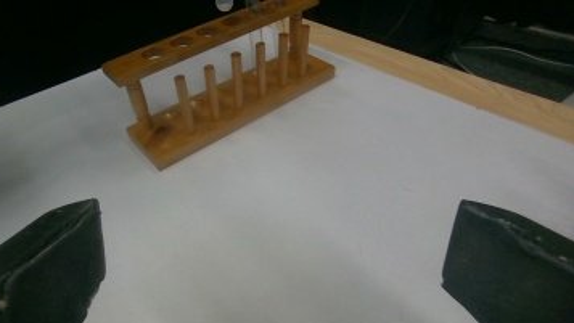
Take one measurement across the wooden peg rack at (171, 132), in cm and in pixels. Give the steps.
Physical span: about 19.7 cm
Opposite edges: (135, 115), (308, 46)
Span in pixels = sqrt((308 - 135)^2 + (115 - 46)^2) = 186 px
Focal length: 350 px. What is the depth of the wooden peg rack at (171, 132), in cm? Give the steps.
Distance = focal length * physical span / span in pixels = 350 * 19.7 / 186 = 37.1 cm
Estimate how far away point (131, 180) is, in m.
0.327
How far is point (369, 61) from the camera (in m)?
0.476
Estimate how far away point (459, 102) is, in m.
0.363
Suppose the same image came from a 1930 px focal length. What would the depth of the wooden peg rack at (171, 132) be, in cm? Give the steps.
Distance = focal length * physical span / span in pixels = 1930 * 19.7 / 186 = 204.4 cm
